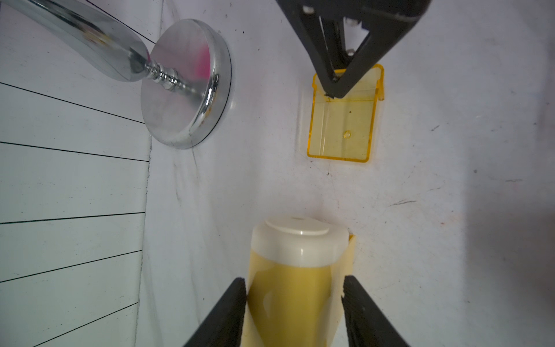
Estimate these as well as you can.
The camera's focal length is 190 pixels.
[INFO] point column 109, row 336 distance from viewpoint (centimeters): 27.6
[INFO] depth reading for point column 251, row 153 (centimeters): 19.2
[INFO] camera depth of point column 433, row 27 (centimeters): 13.1
[INFO] viewer distance to point column 404, row 193 (centimeters): 13.3
[INFO] camera depth of point column 482, row 132 (centimeters): 11.7
[INFO] estimated 3D distance, point column 251, row 153 to point column 404, row 193 (centimeters): 13.2
[INFO] point column 325, row 165 z-depth (centimeters): 15.7
